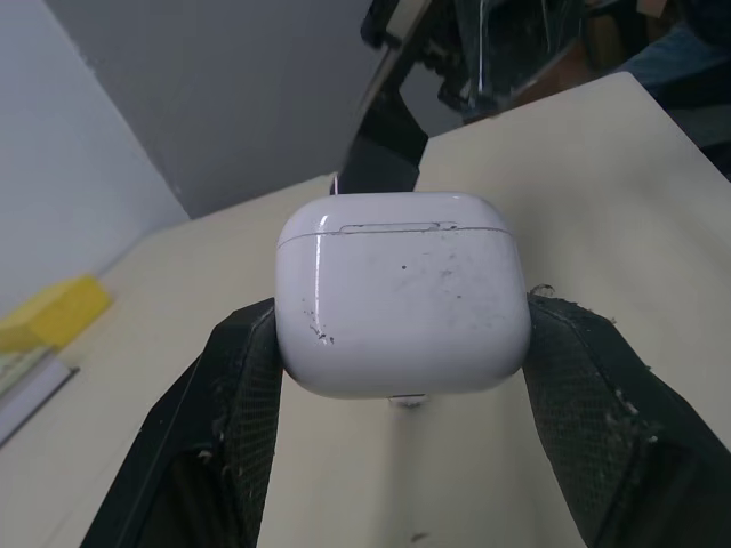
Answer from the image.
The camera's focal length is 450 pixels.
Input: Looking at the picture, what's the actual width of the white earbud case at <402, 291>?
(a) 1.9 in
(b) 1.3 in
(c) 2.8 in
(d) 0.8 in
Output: (a)
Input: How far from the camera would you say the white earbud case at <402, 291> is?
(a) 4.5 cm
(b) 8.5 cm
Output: (b)
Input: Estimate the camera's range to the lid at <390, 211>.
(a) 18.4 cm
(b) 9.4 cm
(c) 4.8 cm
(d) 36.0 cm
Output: (b)
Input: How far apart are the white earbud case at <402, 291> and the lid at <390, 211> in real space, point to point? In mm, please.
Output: 19 mm
